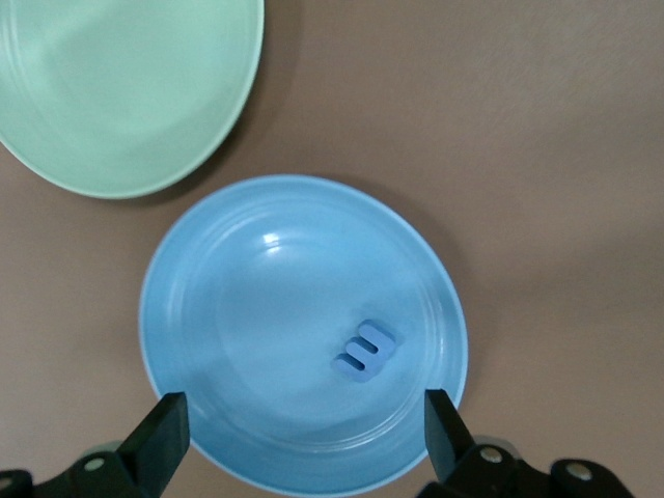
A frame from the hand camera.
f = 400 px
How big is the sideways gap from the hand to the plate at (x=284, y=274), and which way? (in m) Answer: left: 0.019 metres
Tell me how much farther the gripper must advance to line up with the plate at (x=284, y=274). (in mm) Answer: approx. 88 millimetres
